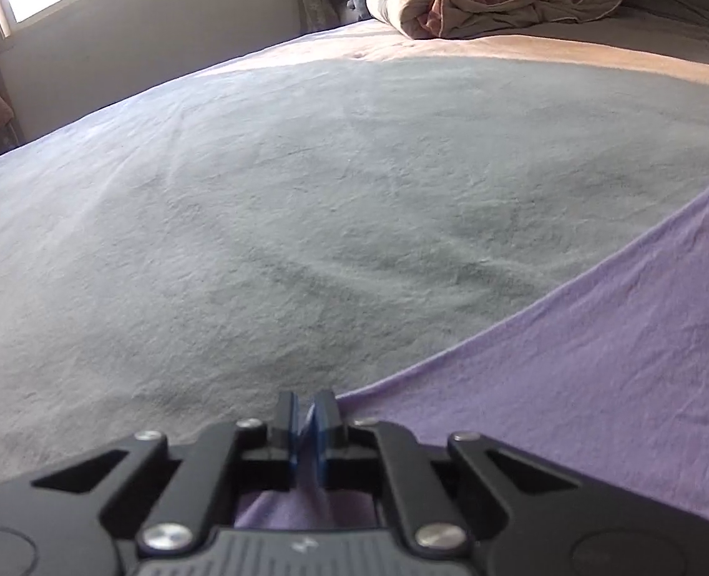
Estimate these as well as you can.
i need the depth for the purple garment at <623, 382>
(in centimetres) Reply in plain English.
Its depth is about 14.6cm.
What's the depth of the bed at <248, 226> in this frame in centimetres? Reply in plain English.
Roughly 29.0cm.
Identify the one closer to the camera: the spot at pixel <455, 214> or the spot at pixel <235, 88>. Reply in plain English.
The spot at pixel <455, 214> is nearer the lens.
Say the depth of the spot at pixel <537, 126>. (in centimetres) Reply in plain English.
Close to 33.3cm.
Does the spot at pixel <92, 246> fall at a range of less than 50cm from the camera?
Yes
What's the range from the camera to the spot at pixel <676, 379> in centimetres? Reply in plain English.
It's about 14.0cm away.
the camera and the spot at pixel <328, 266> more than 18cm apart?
Yes
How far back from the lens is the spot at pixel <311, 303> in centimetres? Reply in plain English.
I'd estimate 21.6cm.
